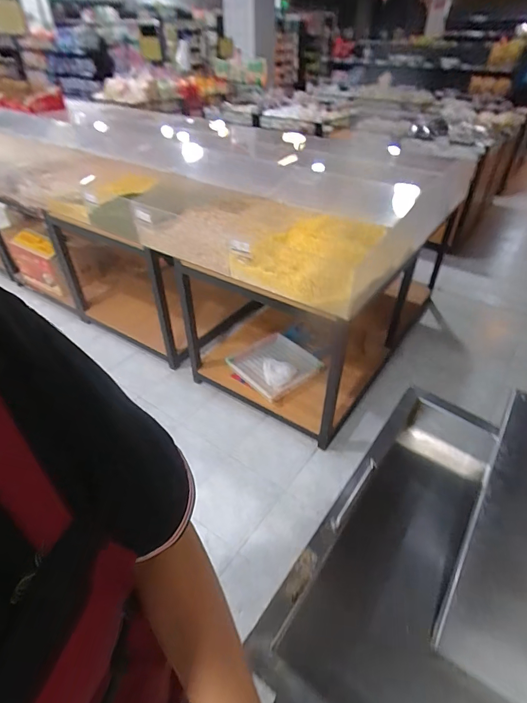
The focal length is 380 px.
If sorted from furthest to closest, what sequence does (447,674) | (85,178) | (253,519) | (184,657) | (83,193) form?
(85,178) > (83,193) > (253,519) > (447,674) > (184,657)

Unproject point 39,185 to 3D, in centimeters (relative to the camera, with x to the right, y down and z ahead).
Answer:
(-113.7, -84.4, 197.9)

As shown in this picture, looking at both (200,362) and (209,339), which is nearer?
(200,362)

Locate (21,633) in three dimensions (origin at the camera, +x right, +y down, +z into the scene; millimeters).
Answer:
(-117, 136, 181)

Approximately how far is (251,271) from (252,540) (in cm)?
100.3

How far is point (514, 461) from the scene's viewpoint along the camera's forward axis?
0.511 metres

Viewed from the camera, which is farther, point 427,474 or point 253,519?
point 253,519

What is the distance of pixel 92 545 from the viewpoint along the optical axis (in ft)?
0.706

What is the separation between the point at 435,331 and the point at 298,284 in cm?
147.6

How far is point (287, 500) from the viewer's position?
4.875 feet

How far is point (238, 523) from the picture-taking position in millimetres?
1453

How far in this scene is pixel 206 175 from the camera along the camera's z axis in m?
1.756

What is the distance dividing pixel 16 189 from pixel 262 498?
2.162 meters

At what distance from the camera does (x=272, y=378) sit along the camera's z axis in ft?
6.065

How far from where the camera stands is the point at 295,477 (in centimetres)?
155.0

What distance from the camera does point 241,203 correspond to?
6.692 feet

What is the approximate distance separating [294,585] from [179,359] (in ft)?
5.790

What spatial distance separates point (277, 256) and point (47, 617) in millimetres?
1369

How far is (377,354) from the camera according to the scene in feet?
6.784

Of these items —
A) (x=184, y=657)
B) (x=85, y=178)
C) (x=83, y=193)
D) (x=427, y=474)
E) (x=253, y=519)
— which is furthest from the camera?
(x=85, y=178)

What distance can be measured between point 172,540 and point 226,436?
1496 millimetres

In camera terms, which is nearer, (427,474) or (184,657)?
(184,657)

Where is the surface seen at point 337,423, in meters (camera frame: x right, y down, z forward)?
(0.349, 0.339, 1.741)
